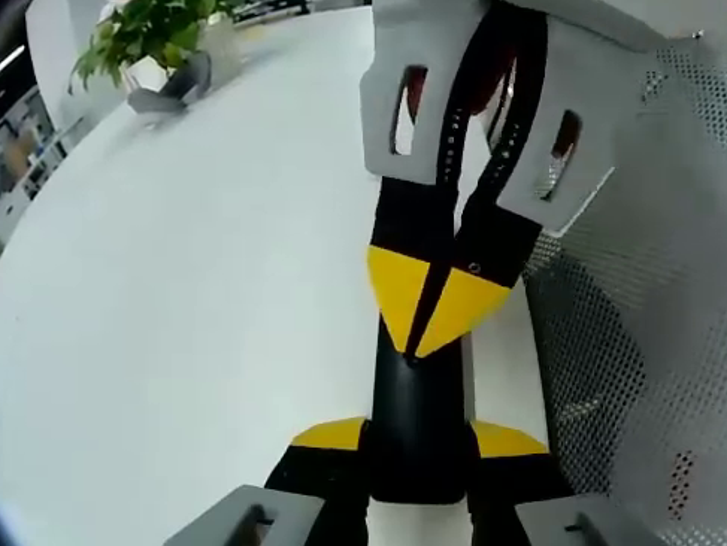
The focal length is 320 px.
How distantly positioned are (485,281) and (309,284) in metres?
0.11

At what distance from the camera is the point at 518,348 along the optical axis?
0.14 m

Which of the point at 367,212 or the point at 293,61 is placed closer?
the point at 367,212

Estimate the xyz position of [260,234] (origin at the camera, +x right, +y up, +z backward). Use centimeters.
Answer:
(-7.4, 2.6, -21.4)

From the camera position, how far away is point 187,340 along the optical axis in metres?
0.17

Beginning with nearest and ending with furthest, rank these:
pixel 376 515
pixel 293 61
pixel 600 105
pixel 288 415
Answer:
1. pixel 600 105
2. pixel 376 515
3. pixel 288 415
4. pixel 293 61

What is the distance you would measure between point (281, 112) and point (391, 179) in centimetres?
31.4

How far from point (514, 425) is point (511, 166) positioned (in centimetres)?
11.1

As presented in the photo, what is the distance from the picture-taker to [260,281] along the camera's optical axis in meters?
0.19

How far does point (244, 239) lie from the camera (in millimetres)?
215

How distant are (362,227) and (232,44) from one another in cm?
56.4

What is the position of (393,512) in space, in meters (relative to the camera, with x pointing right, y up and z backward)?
(0.007, -0.103, -0.107)

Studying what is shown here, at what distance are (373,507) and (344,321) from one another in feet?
0.31

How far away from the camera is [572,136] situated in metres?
0.07

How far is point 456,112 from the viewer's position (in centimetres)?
8.1

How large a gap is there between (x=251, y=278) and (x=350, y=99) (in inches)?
9.94

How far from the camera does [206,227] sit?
0.23 meters

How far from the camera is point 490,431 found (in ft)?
0.31

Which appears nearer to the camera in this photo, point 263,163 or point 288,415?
point 288,415

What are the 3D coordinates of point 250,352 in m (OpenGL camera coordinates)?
(-0.064, -0.043, -0.163)

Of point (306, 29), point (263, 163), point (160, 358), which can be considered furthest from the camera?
point (306, 29)

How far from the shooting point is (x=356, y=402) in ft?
0.46
